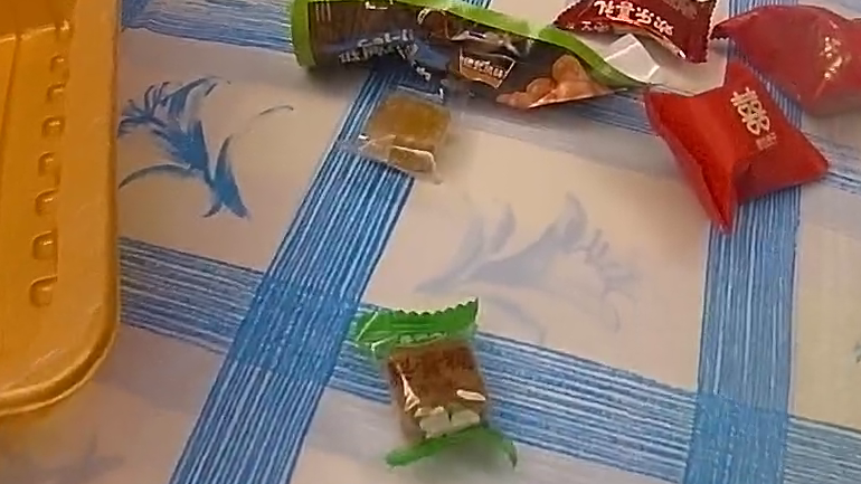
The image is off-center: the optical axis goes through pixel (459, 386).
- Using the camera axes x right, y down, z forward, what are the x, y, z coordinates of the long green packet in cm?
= (0.3, -9.0, 23.7)
